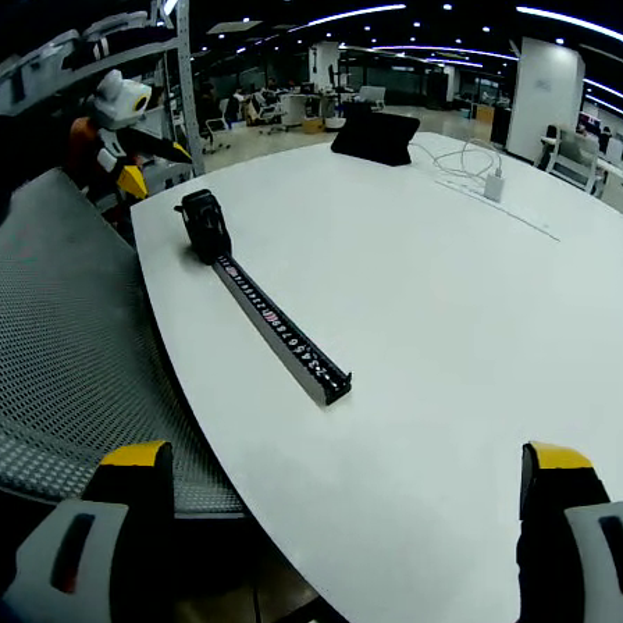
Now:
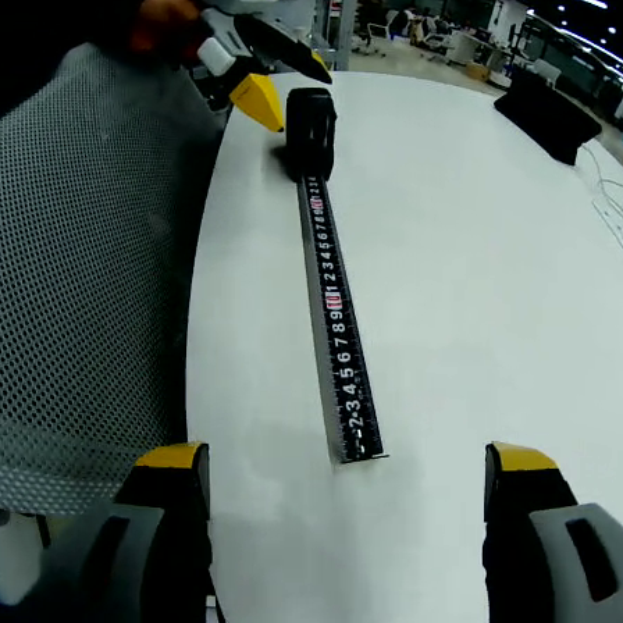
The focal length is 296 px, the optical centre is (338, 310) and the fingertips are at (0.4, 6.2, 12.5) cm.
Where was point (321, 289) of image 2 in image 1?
[260, 313]
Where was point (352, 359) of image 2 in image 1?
[299, 341]
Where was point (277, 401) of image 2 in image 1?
[259, 386]
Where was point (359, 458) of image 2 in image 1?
[338, 393]
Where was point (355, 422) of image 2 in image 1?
[320, 372]
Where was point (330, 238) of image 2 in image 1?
[250, 285]
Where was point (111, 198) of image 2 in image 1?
[73, 299]
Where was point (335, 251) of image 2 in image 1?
[258, 291]
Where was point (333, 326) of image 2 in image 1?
[277, 329]
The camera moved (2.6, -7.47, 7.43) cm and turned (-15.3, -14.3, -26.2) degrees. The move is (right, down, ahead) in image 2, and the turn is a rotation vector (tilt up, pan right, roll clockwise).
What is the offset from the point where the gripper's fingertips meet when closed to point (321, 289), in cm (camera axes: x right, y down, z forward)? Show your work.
Same point in image 1: (260, 313)
Lens distortion: small
Corrected for the turn = (260, 313) rotated by (15.3, 14.3, 26.2) degrees = (357, 217)
Disparity in y = 217 - 289 = -72 px
Pixels from centre = 217 - 310 = -93 px
Depth = (focal length × move down - pixels from centre × move ahead) / disparity = (296 × (-7.47) - (-93) × 7.43) / (-72) = (-2211.12 - (-690.99)) / (-72) = -1520.13 / (-72) = 21.1 cm
Right of the camera = (x - centre x) × depth / focal length = (321 - 338) × 21.1 / 296 = -1.2 cm
Down from the camera = (y - centre y) × depth / focal length = (289 - 310) × 21.1 / 296 = -1.5 cm
Offset = (right, down, depth) - fingertips = (-1.2, -1.5, 21.1) - (0.4, 6.2, 12.5) = (-1.6, -7.7, 8.6) cm
If I closed now, would that point be between the fingertips? no
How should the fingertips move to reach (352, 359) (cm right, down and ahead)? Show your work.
Same point in image 1: (299, 341)
Lens distortion: small
Corrected for the turn = (299, 341) rotated by (15.3, 14.3, 26.2) degrees = (379, 260)
Disparity in y = 260 - 359 = -99 px
Pixels from centre = 260 - 310 = -50 px
Depth = (focal length × move down - pixels from centre × move ahead) / disparity = (296 × (-7.47) - (-50) × 7.43) / (-99) = (-2211.12 - (-371.5)) / (-99) = -1839.62 / (-99) = 18.6 cm
Right of the camera = (x - centre x) × depth / focal length = (352 - 338) × 18.6 / 296 = 0.9 cm
Down from the camera = (y - centre y) × depth / focal length = (359 - 310) × 18.6 / 296 = 3.1 cm
Offset = (right, down, depth) - fingertips = (0.9, 3.1, 18.6) - (0.4, 6.2, 12.5) = (0.5, -3.1, 6.1) cm
If I closed now, would that point be between the fingertips? no
